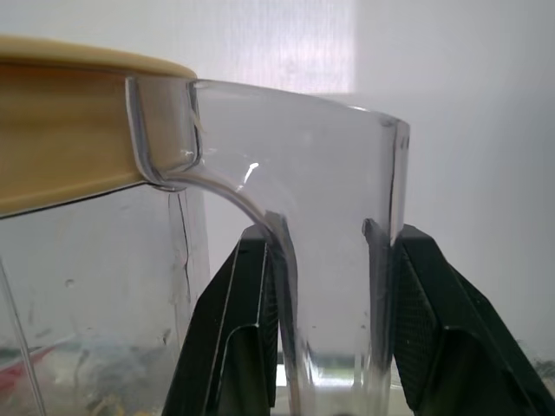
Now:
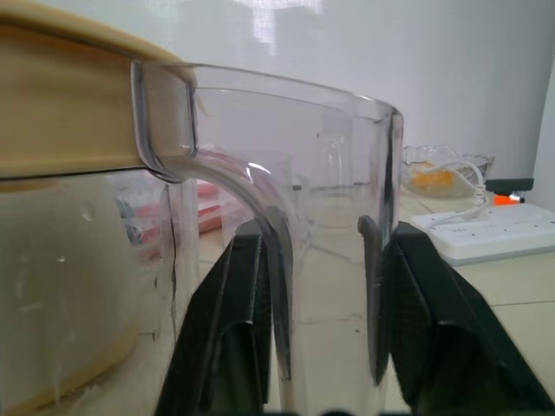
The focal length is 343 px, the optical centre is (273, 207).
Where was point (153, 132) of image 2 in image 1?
moved
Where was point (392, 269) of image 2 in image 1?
on the gripper
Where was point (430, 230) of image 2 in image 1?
out of view
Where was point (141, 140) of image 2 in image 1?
moved
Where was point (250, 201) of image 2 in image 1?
moved
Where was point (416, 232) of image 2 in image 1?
on the gripper
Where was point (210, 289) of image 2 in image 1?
on the gripper
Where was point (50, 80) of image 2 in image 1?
moved
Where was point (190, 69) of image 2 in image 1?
moved
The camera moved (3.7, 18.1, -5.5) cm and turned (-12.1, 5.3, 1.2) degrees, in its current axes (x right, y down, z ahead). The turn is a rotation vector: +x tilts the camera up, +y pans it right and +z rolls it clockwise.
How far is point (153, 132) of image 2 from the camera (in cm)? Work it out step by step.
Match in image 1: it moved, so can't triangulate
Depth by eye ~ 7.2 cm
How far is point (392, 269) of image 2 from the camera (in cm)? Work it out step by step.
Match in image 1: it moves with the camera, so can't triangulate
Depth by eye ~ 7.6 cm
